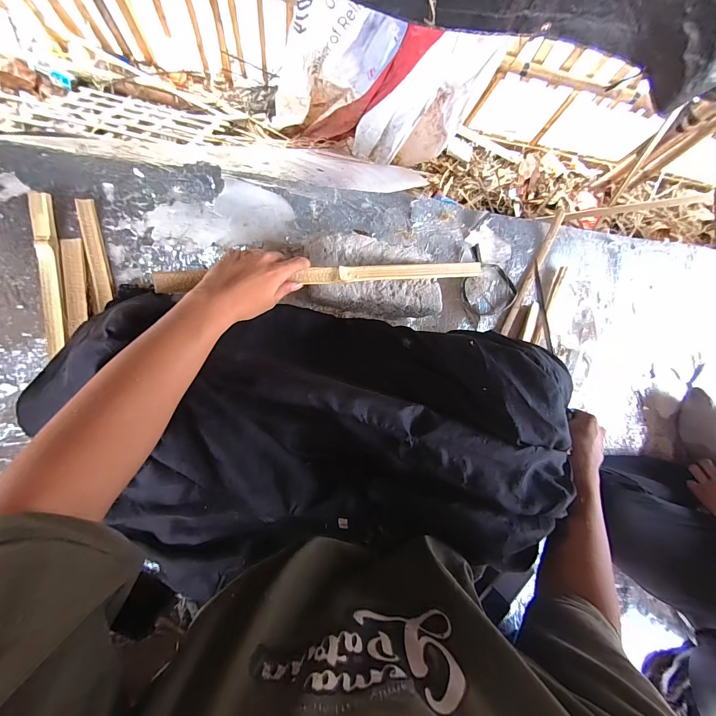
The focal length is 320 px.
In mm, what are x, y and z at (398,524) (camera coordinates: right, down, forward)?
(53, 218, 422)

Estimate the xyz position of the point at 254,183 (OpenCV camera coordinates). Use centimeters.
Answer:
(-19.3, -32.6, 60.0)

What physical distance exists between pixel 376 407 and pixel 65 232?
0.558 metres

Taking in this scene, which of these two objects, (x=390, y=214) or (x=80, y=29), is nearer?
(x=390, y=214)

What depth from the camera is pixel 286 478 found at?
406 millimetres

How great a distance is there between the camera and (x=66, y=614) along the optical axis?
0.184 meters

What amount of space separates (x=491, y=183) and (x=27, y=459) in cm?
146.6

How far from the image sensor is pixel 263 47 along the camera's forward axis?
3.523 ft

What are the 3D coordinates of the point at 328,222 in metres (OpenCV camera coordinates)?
(-0.057, -0.264, 0.624)

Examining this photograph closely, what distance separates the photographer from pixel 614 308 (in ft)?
2.358

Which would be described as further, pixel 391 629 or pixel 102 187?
pixel 102 187

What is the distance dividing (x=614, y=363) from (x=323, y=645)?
0.774m

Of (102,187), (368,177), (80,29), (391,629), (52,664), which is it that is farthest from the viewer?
(80,29)

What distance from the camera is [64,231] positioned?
0.505 m

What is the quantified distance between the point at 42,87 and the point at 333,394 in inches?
62.24

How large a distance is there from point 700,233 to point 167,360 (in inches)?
75.59

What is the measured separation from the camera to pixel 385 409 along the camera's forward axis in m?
0.398

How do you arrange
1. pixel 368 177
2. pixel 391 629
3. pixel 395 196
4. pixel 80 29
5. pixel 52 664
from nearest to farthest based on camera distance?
pixel 52 664
pixel 391 629
pixel 395 196
pixel 368 177
pixel 80 29

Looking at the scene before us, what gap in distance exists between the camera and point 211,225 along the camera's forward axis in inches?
21.76

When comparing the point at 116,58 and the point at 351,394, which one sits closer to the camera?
the point at 351,394

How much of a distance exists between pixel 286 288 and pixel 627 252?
2.578ft

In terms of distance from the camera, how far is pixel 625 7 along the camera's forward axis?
0.715m

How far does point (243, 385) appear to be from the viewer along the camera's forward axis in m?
0.371
